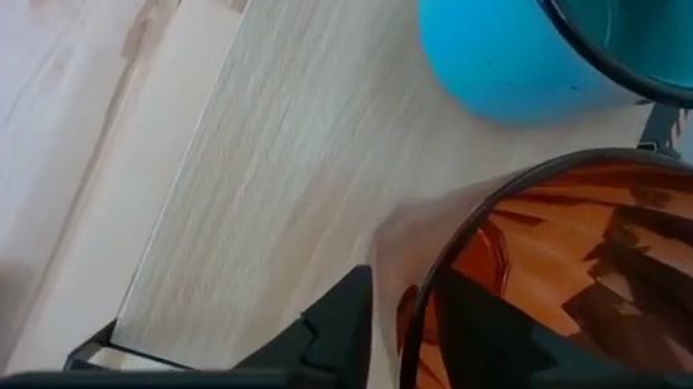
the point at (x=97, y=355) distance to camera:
0.191 meters
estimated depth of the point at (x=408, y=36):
0.229 meters
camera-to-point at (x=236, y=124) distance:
0.210 meters
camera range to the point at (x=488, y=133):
0.233 meters
